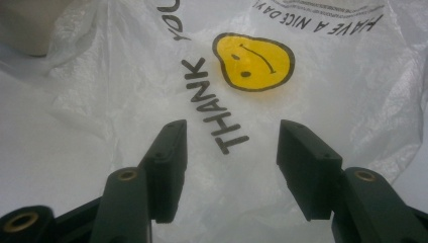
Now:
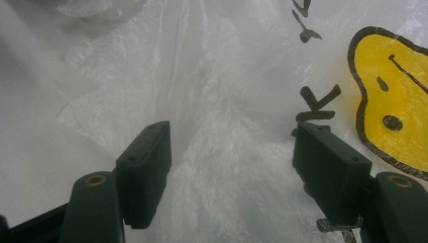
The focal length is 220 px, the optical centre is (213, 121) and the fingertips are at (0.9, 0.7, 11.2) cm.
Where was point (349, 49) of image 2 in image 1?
[212, 44]
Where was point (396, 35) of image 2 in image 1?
[241, 35]
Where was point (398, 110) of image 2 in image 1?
[248, 68]
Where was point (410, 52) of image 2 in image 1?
[251, 41]
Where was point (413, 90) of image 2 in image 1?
[256, 58]
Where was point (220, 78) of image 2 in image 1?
[138, 67]
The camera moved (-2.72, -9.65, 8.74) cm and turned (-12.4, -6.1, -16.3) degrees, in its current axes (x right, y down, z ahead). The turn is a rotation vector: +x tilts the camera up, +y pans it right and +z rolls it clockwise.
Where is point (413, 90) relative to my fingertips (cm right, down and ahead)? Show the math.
In image 1: (256, 58)
Lens distortion: small
With the camera's turn undone = (256, 58) rotated by (12.4, 6.1, 16.3) degrees = (311, 20)
Disparity in x = 311 − 413 = -102 px
Pixels from centre = 311 − 213 = 98 px
Depth = (focal length × move right − pixels from centre × move ahead) / disparity = (220 × (-2.72) − 98 × 8.74) / (-102) = (-598.4 − 856.52) / (-102) = -1454.92 / (-102) = 14.3 cm
Right of the camera = (x − centre x) × depth / focal length = (413 − 213) × 14.3 / 220 = 13.0 cm
Down from the camera = (y − centre y) × depth / focal length = (90 − 121) × 14.3 / 220 = -2.0 cm
From the fingertips = (right, down, depth) − fingertips = (13.0, -2.0, 14.3) − (0.9, 0.7, 11.2) = (12.1, -2.7, 3.1) cm
Would closing now pinch that exact spot? no
